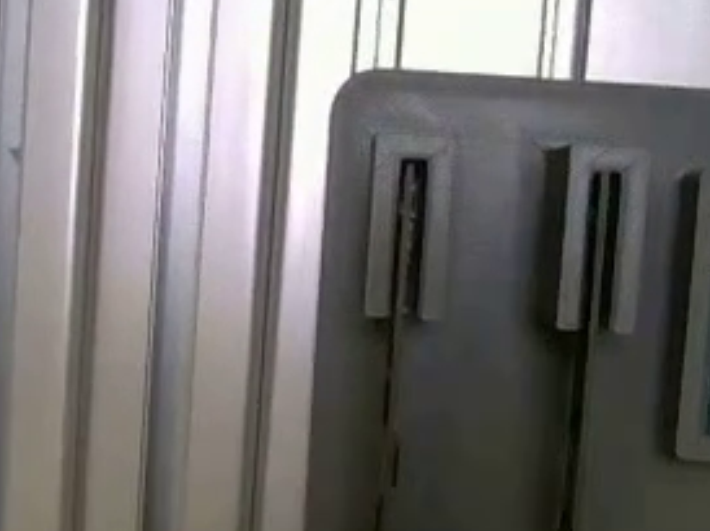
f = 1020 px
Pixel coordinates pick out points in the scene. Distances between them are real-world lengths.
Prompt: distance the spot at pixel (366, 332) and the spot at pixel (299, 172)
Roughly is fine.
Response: About 0.04 metres apart.

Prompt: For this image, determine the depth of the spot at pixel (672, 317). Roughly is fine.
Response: Roughly 0.21 metres.

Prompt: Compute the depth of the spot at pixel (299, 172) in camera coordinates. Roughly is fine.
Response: About 0.22 metres.

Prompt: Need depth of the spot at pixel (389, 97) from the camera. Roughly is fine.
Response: Approximately 0.21 metres.

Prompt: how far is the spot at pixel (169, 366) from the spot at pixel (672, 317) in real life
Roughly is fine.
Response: Close to 0.11 metres.

